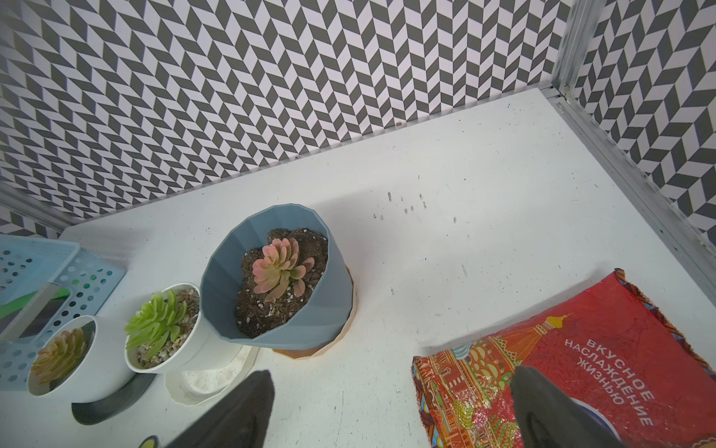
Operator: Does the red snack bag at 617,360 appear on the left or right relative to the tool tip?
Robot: Looks like right.
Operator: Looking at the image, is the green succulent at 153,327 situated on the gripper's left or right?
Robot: My answer: left.
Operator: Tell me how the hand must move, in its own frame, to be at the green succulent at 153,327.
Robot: It's 231 mm left, 109 mm down and 126 mm forward in the gripper's frame.
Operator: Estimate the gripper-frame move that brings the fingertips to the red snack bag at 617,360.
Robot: The fingertips will meet the red snack bag at 617,360 after a gripper-frame move of 197 mm right, 89 mm down and 78 mm forward.
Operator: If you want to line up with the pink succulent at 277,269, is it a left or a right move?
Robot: Left, that's it.
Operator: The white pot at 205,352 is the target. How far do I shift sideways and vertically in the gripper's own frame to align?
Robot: To center the white pot at 205,352 on the tool axis, the gripper moves 188 mm left and 144 mm down.
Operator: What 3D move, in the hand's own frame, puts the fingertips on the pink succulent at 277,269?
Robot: The hand-frame displacement from the fingertips to the pink succulent at 277,269 is 95 mm left, 50 mm down and 138 mm forward.
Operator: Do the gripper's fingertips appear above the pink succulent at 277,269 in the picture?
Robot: No.
